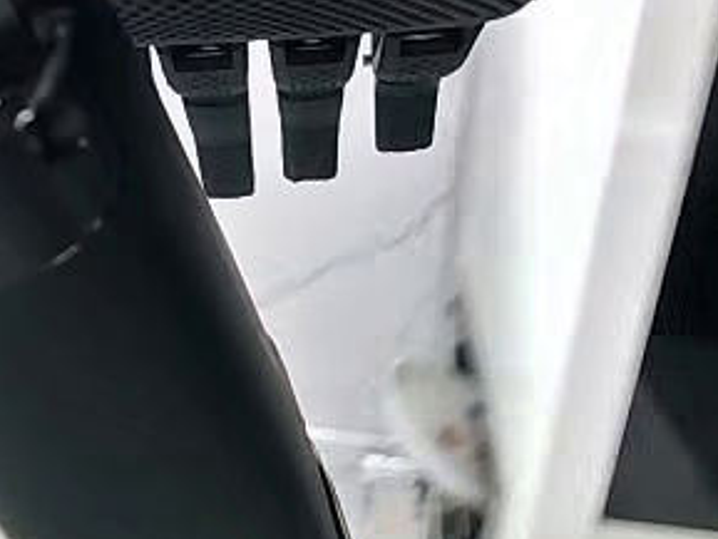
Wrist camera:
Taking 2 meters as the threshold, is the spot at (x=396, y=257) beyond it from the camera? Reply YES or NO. NO.
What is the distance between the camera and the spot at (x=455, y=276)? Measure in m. 0.857 meters, roughly.
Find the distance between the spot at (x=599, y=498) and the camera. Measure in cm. Its depth is about 46.9 centimeters.
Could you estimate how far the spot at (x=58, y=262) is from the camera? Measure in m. Roughly 0.060 meters from the viewpoint.
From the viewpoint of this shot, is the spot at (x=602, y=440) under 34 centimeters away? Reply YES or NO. NO.
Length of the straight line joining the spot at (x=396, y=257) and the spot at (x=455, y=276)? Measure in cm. Straight line: 14.8 centimeters.
